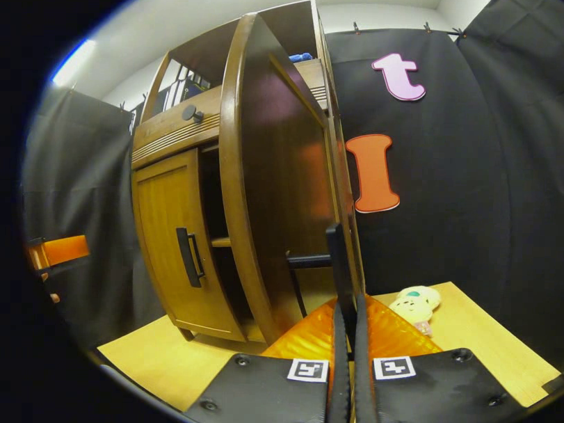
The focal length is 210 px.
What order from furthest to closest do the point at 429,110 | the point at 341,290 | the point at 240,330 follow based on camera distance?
the point at 429,110 > the point at 240,330 > the point at 341,290

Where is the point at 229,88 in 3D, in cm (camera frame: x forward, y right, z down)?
(12.7, -5.0, -10.3)

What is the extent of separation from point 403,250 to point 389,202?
207 millimetres

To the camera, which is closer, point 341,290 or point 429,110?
point 341,290

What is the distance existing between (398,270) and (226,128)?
77.6 cm

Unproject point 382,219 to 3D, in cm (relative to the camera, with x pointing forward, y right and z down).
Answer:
(66.9, 34.2, 3.2)

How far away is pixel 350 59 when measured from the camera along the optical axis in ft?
1.98

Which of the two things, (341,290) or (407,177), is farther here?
(407,177)

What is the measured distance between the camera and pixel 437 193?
567 millimetres

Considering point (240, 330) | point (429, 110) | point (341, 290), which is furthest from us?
point (429, 110)

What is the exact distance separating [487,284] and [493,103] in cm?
89.8

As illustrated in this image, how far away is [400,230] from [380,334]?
0.68 metres

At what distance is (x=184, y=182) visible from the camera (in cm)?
35.2

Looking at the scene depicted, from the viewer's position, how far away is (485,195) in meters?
0.47

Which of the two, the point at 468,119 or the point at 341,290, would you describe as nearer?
the point at 341,290

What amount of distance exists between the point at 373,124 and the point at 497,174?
53.0cm

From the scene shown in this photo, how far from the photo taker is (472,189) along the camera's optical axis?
0.50 meters

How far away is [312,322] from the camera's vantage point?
0.326 ft

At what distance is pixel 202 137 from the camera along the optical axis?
328 mm

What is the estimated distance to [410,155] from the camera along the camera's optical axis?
592 mm

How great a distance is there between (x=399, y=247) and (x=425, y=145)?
0.43m

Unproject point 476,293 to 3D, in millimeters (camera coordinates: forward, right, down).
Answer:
(514, 770, 408)

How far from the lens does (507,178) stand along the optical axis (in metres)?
0.41
